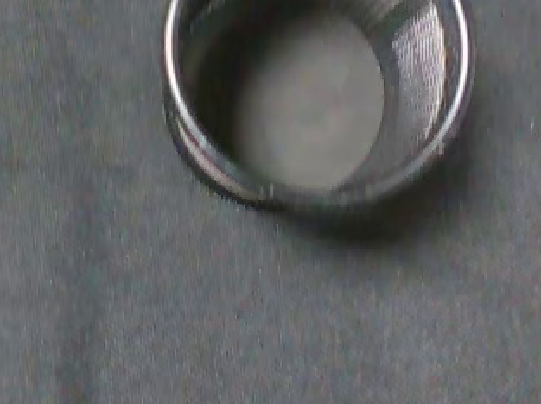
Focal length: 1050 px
When you look at this photo, can you tell me which of the two, the point at [509, 311] or the point at [460, 25], is positioned farther away from the camera that took it?
the point at [509, 311]
need distance the point at [76, 47] to the point at [509, 311]
A rough figure will do.
184 millimetres
From where this photo was taken, how far away is the point at [187, 156]? A rough figure will do.
365 millimetres
Give the depth of the point at [76, 47] relative to the camera. A rough figure will do.
375 millimetres
What's the distance from my viewpoint to the point at [282, 138]? A rough figure will do.
378 millimetres
Give the depth of the point at [258, 82] relative to the camera. A rough figure will do.
377 millimetres
How much distance lies between the point at [187, 156] and the point at [282, 138], point to point? A rough figure will do.
36 millimetres
i need the depth for the point at [54, 303]
A rough figure will do.
370 millimetres
